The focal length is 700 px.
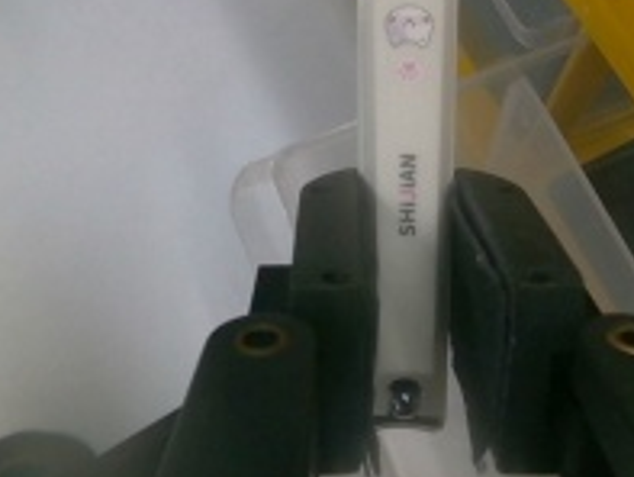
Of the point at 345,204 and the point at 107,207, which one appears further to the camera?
the point at 107,207

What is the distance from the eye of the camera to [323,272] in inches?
2.92

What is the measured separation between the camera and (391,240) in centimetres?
8.8

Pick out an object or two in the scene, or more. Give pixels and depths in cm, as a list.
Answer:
- white nail clipper [410,172]: 8.4 cm

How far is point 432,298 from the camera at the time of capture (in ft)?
0.292

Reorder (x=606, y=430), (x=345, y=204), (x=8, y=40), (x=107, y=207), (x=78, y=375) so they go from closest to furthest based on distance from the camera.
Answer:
(x=606, y=430) → (x=345, y=204) → (x=78, y=375) → (x=107, y=207) → (x=8, y=40)

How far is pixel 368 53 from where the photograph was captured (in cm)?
8.3

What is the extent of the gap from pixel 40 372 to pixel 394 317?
20.0 cm

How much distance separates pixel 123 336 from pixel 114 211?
0.161 feet

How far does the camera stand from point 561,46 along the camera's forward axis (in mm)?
167

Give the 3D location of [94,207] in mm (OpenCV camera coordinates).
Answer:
(-85, -12, 274)

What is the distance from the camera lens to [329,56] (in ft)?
0.950

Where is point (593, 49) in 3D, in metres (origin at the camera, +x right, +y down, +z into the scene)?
(0.071, -0.048, 0.173)

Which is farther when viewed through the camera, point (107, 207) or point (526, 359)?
point (107, 207)

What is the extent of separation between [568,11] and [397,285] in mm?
116

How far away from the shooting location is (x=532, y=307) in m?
0.071

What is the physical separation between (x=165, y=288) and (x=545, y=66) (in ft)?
0.515

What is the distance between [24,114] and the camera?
28.9 centimetres
